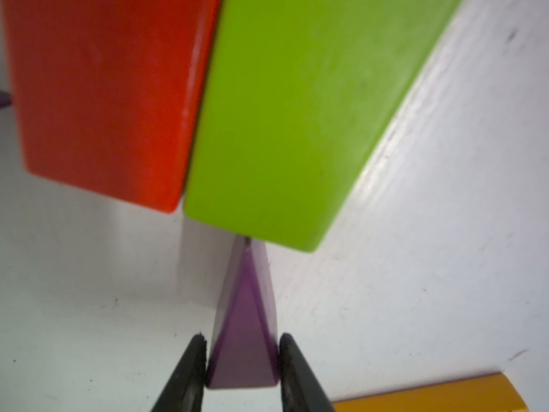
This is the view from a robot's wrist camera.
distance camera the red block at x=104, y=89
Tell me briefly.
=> It's roughly 1.4 inches from the lens.
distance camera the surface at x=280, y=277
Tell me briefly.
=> It's roughly 4.0 inches from the lens.
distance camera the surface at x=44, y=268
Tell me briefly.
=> It's roughly 3.7 inches from the lens.
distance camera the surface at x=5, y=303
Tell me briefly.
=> It's roughly 4.1 inches from the lens.
